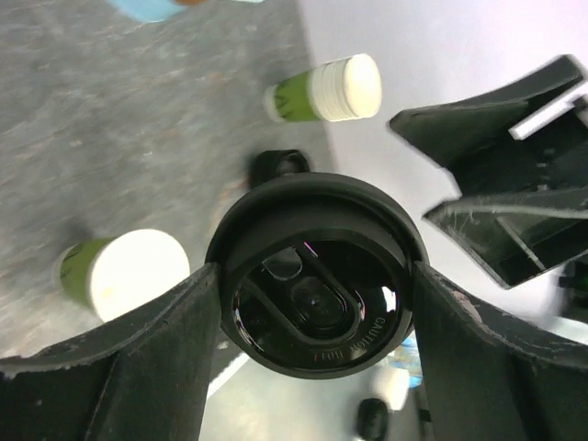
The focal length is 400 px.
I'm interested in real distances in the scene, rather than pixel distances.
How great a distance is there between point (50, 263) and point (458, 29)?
648mm

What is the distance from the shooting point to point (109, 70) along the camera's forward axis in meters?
0.446

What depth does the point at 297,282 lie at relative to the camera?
5.75 inches

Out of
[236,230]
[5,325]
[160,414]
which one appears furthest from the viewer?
[5,325]

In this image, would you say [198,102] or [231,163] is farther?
[231,163]

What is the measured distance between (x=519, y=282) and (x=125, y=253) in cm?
29.8

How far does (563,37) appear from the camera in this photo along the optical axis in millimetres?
543

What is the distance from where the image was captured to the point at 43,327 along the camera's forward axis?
396 millimetres

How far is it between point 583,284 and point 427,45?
19.61 inches

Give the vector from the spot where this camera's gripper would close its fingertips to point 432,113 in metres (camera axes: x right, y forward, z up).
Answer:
(0.073, 0.079, 0.082)

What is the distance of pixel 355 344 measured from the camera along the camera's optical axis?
152mm

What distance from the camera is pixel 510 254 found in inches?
8.52

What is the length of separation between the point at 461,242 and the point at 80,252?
0.330 metres

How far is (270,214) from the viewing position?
0.456ft

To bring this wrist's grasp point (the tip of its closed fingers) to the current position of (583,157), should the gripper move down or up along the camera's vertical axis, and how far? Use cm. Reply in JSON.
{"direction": "up", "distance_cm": 5.5}

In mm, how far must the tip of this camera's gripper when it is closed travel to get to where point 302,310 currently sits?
16

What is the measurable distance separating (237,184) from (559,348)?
0.547 m

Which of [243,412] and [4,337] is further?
[243,412]

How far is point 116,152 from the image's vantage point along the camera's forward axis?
453 mm

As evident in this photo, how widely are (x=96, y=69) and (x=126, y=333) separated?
43.1 centimetres

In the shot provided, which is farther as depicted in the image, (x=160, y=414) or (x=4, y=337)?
(x=4, y=337)

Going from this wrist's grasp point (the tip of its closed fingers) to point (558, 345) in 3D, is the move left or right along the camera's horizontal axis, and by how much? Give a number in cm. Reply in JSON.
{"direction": "right", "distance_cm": 4.2}

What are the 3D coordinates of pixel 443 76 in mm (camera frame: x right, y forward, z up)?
(255, 660, 245)

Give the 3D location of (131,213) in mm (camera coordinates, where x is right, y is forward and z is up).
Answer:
(-184, 467, 8)

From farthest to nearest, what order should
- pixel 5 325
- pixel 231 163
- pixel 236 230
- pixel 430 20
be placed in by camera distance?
pixel 430 20 > pixel 231 163 > pixel 5 325 > pixel 236 230

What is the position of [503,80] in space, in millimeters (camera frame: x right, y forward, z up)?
(334, 609, 224)

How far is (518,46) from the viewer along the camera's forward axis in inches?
22.79
